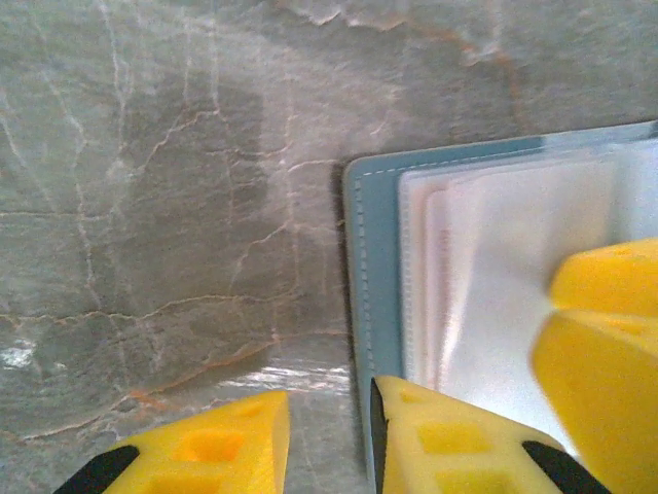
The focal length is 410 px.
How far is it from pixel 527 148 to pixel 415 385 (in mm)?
75

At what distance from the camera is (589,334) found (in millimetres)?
73

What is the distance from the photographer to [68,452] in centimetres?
9.7

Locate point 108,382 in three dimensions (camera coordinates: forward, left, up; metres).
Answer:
(0.096, 0.052, -0.032)

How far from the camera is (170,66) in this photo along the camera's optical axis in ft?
0.27

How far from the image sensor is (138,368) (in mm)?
97

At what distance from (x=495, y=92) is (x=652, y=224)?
7.9cm

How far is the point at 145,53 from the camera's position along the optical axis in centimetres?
8.1

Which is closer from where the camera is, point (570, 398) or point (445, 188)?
point (570, 398)

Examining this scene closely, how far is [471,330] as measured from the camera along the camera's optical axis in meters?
0.12

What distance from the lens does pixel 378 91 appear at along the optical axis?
9.7 cm

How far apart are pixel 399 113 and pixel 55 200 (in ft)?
0.26

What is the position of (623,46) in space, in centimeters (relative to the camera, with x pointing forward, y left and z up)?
(11.5, -8.6, 5.8)

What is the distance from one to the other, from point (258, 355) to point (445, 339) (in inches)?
2.13

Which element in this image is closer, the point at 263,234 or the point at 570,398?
the point at 570,398

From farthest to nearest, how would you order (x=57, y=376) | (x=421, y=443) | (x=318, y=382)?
(x=318, y=382), (x=57, y=376), (x=421, y=443)

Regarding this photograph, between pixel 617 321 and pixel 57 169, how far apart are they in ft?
0.37

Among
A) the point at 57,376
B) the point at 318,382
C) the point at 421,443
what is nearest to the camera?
the point at 421,443

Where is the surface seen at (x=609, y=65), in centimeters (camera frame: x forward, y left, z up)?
(11.5, -8.2, 5.2)

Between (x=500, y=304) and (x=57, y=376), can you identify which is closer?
(x=57, y=376)

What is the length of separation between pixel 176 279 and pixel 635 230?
14.4 cm

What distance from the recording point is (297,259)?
102mm

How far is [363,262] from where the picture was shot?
10.8 cm
